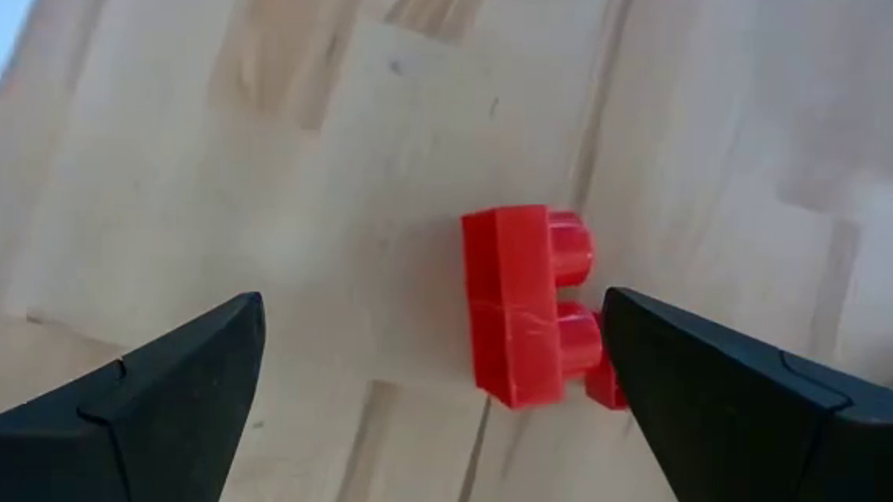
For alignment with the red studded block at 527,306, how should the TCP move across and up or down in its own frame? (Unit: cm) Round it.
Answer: 3 right, 2 down
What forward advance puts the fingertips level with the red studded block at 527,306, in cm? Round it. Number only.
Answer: 5
